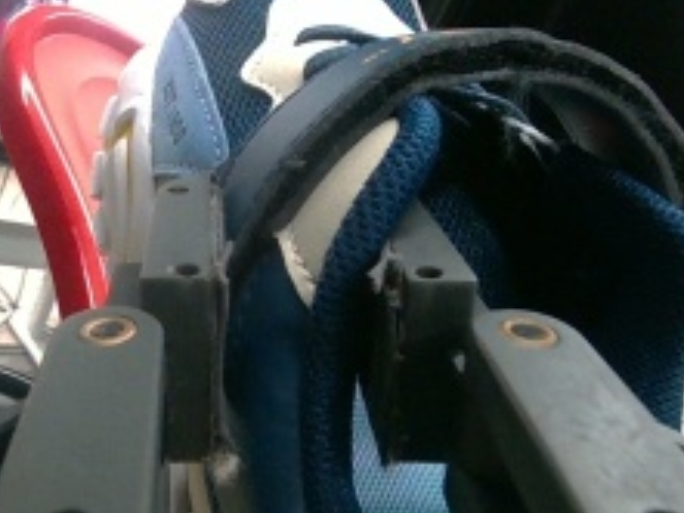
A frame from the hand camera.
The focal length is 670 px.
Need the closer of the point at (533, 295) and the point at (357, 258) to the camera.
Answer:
The point at (357, 258)
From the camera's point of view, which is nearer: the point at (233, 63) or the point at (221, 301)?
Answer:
The point at (221, 301)
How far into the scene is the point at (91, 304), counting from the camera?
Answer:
Roughly 9.2 in
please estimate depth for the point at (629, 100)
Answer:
Roughly 4.5 in
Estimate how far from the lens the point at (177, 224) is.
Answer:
Roughly 3.8 in
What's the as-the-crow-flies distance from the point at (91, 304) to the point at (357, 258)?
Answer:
Roughly 6.6 in
